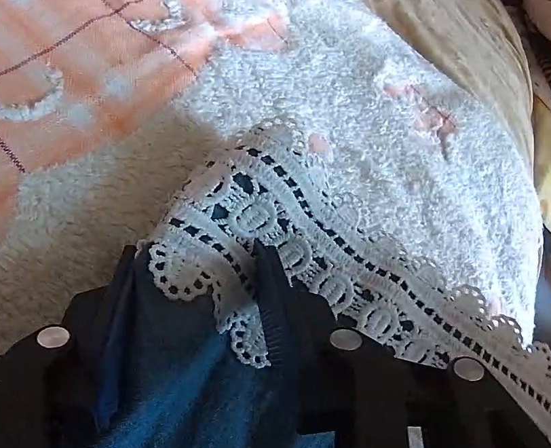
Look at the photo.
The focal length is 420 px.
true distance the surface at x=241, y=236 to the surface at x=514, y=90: 407 mm
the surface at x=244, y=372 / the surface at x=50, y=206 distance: 71 mm
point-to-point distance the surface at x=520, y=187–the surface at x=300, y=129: 199 mm
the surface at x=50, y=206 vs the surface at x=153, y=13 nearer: the surface at x=50, y=206
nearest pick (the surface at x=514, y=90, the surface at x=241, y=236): the surface at x=241, y=236
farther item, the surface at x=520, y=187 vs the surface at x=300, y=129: the surface at x=520, y=187
